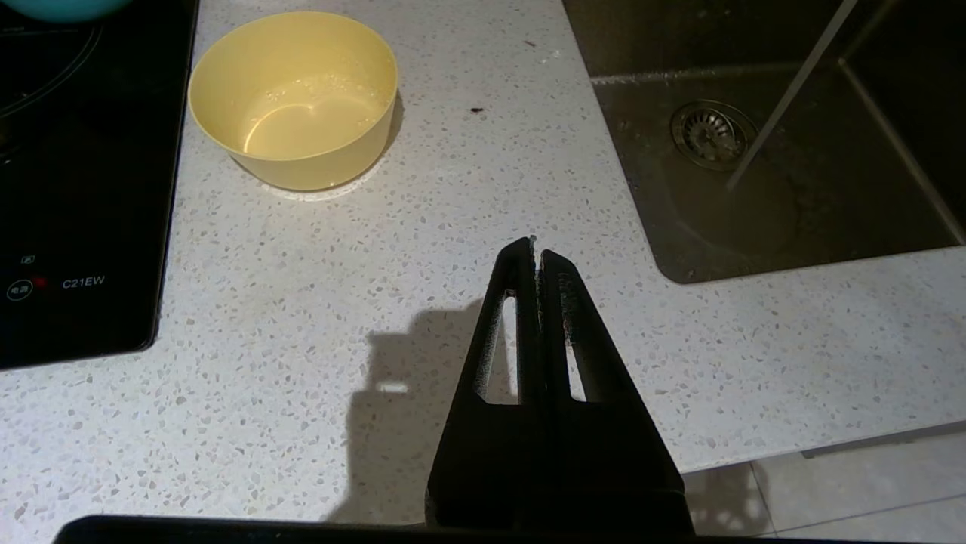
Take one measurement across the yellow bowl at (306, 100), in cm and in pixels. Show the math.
Actual size ~ 12.3 cm
Opposite edges: (192, 78), (392, 117)
Size in pixels = sqrt((392 - 192)**2 + (117 - 78)**2) = 204 px
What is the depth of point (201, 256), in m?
0.294
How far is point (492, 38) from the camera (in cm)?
38.4
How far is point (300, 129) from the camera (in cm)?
34.0
